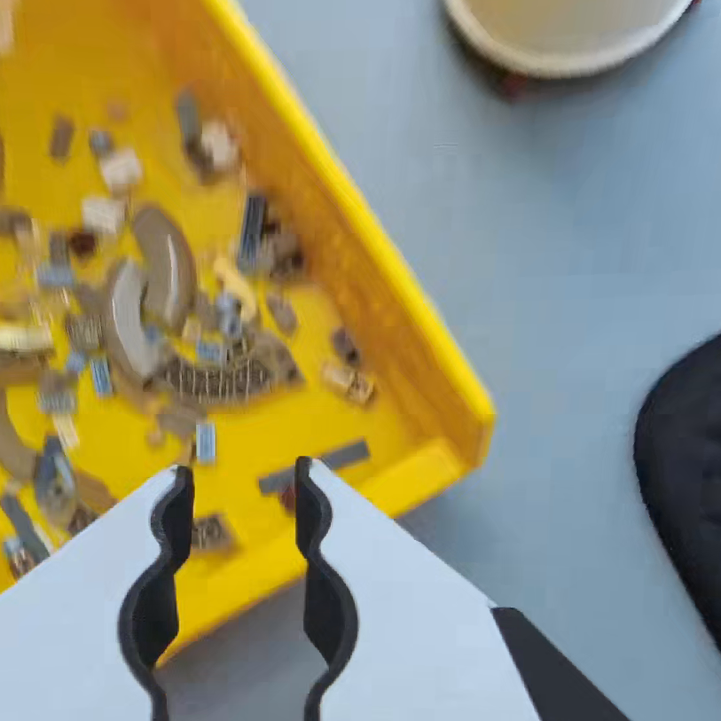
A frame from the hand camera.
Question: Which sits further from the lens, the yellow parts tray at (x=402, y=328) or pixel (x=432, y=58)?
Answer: Pixel (x=432, y=58).

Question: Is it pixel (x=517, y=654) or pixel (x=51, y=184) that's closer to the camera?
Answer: Pixel (x=517, y=654).

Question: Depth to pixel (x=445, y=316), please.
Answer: 30.7 cm.

